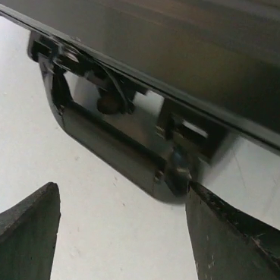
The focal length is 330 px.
Q: Let me know whether the handle at (111, 138) is farther from the camera than 90 mm. Format: JSON
A: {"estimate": true}
Q: Which is nearer to the camera, would you say: the point at (4, 235) or the point at (59, 83)? Format: JSON
A: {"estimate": "point at (4, 235)"}
Q: Tell me the distance from the viewpoint to the point at (111, 158). I need it in mm. Format: JSON
A: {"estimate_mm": 204}
Q: I'd like the distance from the camera to the point at (244, 17). I need it in mm. Format: JSON
A: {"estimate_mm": 91}
